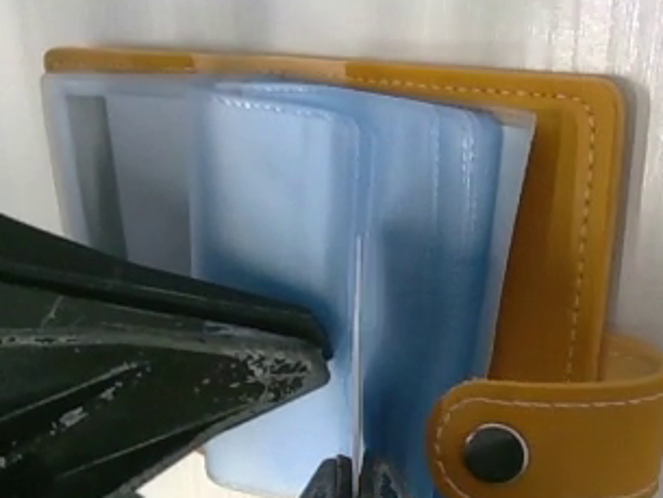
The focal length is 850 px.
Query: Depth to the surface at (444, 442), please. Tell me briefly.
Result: The surface at (444, 442) lies at roughly 12.7 centimeters from the camera.
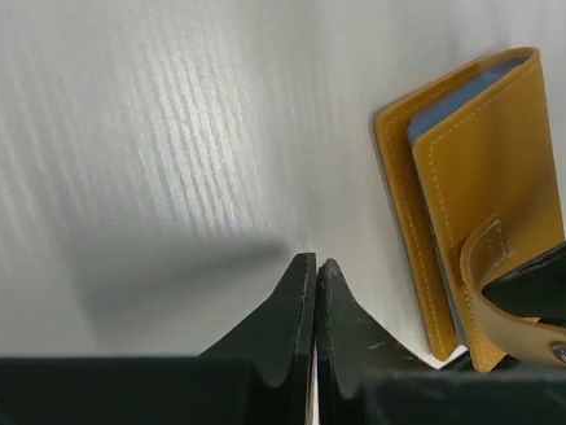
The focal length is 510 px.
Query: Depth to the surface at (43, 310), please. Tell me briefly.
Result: The surface at (43, 310) lies at roughly 12.0 centimeters from the camera.
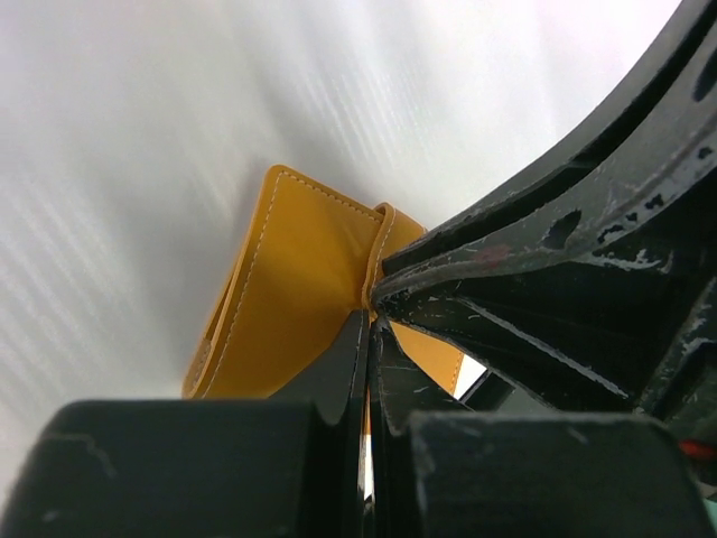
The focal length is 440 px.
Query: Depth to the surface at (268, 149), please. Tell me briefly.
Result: The surface at (268, 149) lies at roughly 14.2 centimeters from the camera.
